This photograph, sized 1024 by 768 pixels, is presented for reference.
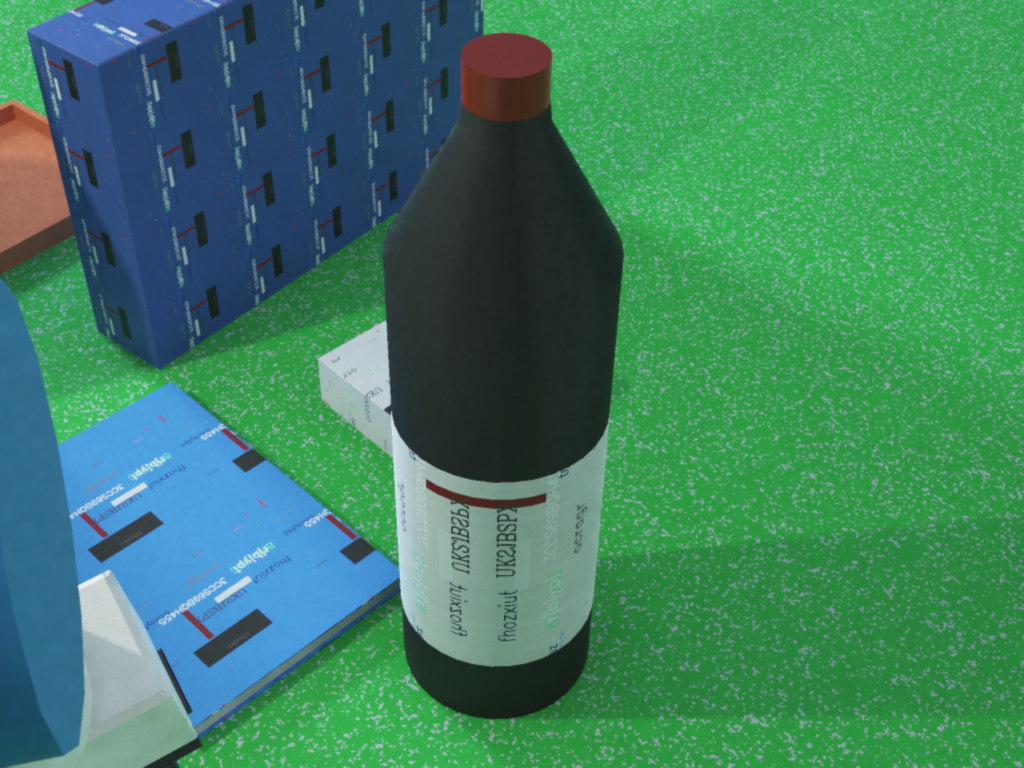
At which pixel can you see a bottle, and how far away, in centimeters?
(500,393), 49.5 centimeters

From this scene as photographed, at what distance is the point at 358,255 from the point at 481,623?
36.3 centimetres

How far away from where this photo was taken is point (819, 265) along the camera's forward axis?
0.89 meters

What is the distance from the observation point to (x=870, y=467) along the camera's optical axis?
0.75 metres

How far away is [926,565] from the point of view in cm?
70.2

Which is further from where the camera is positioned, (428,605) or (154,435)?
(154,435)

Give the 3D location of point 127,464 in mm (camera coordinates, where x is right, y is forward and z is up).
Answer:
(-202, 729, -42)

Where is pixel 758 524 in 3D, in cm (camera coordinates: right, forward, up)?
(12.8, 72.1, -7.3)

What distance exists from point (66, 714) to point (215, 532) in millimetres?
436

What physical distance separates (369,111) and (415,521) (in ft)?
1.20

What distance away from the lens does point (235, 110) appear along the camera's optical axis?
2.483ft

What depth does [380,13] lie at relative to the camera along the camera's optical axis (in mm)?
818

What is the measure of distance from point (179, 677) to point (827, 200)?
0.54 metres

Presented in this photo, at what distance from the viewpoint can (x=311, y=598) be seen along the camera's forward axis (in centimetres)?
66.5

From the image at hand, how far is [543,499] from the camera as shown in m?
0.54

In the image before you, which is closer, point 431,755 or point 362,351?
point 431,755

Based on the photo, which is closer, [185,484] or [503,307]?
[503,307]

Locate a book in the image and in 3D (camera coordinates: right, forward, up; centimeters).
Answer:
(215, 550), at (-14.7, 68.7, -8.2)

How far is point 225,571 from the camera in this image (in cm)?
67.7
